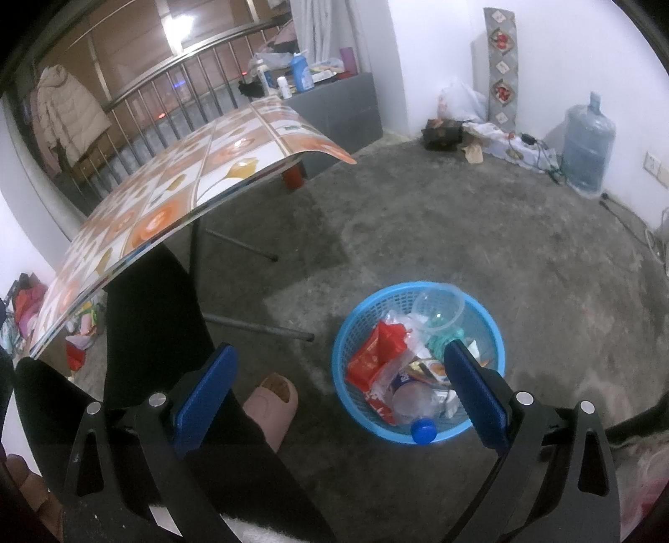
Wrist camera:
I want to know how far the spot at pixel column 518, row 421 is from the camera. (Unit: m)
About 0.051 m.
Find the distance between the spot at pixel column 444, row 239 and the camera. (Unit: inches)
About 28.8 in.
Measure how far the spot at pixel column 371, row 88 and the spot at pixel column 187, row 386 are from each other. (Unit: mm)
About 1413 mm.
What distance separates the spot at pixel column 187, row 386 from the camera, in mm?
About 74 mm.
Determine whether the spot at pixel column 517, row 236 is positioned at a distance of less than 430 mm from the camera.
No.
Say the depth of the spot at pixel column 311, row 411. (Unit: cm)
About 52.8 cm.
